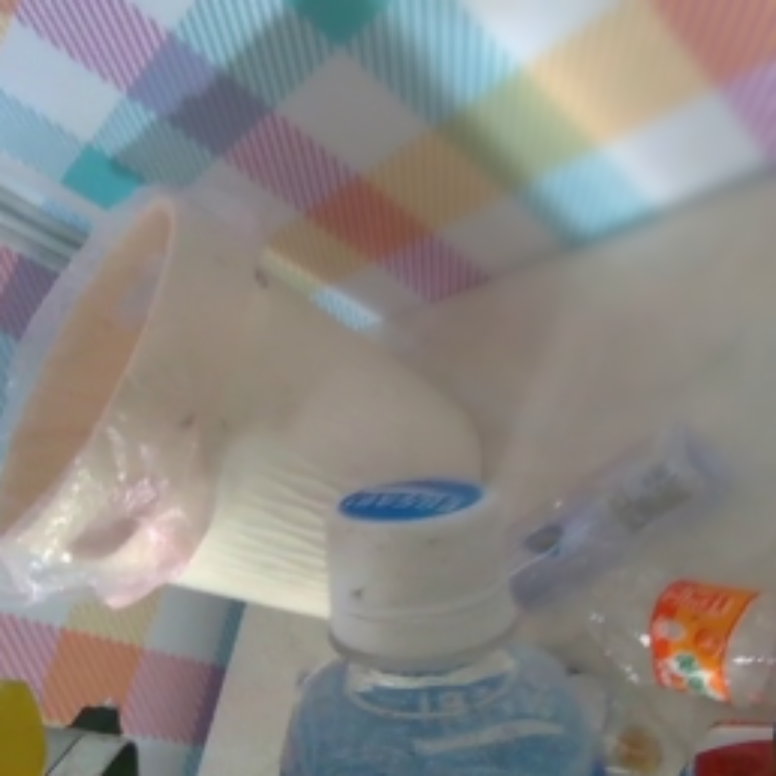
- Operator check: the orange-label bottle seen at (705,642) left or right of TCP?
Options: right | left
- right
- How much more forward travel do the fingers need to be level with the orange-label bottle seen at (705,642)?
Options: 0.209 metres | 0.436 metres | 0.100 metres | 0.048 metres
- 0.209 metres
